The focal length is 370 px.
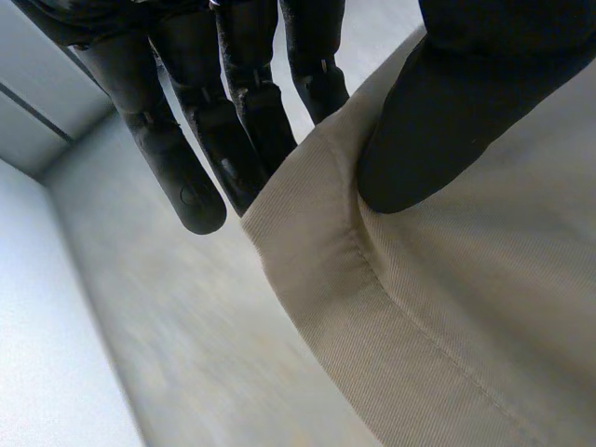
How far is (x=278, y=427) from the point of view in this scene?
0.52 metres

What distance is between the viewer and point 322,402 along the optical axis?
1.725ft

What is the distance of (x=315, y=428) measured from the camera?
0.52 m

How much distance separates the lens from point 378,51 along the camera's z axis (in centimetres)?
66.0

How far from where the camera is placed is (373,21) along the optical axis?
2.247 ft
